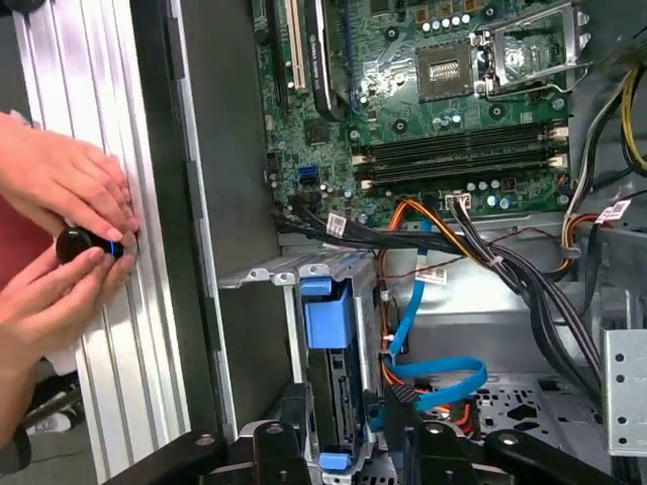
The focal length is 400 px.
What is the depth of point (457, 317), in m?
0.356
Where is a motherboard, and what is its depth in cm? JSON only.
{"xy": [432, 101], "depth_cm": 32.3}
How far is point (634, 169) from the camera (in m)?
0.270
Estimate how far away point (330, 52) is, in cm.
27.4
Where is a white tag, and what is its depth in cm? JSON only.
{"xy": [336, 226], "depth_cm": 28.5}
